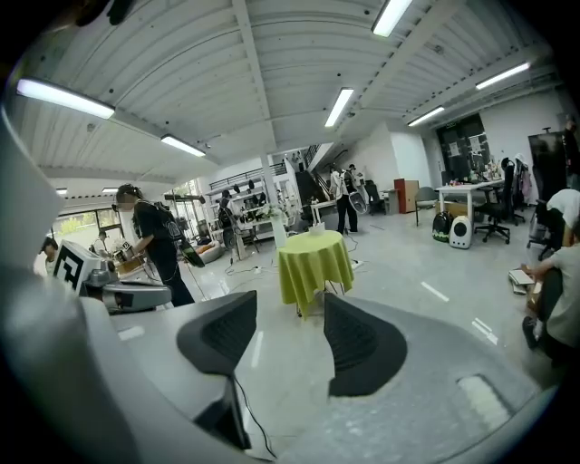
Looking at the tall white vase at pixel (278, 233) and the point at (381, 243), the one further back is the point at (381, 243).
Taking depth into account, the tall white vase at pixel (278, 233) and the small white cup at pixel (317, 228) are 0.31 metres apart.
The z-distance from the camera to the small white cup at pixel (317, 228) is 1.07 metres.
